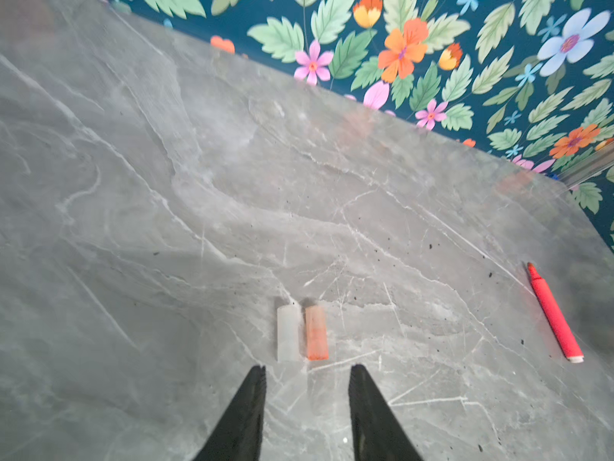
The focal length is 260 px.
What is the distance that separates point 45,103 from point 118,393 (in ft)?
0.72

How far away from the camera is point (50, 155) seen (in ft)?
0.63

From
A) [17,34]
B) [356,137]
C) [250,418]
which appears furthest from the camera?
[356,137]

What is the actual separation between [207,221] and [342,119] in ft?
0.81

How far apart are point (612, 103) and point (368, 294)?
66.8cm

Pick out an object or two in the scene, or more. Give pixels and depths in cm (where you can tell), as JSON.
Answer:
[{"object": "clear cap", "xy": [288, 333]}, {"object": "orange-tinted cap", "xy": [317, 333], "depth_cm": 19.3}]

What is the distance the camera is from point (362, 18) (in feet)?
1.17

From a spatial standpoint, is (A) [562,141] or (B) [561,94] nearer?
(B) [561,94]

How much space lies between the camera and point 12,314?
14.4 centimetres

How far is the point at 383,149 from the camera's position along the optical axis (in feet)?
1.24

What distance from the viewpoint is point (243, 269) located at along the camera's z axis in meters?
0.21

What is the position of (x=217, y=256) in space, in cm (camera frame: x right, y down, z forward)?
(-7.1, 1.9, 20.4)

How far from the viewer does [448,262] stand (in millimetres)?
312

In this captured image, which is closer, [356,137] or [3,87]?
[3,87]

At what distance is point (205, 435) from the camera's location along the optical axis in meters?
0.15

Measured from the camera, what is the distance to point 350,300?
0.23 metres

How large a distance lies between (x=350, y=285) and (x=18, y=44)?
1.152 feet

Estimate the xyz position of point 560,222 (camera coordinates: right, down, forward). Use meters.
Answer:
(0.506, -0.015, 0.509)
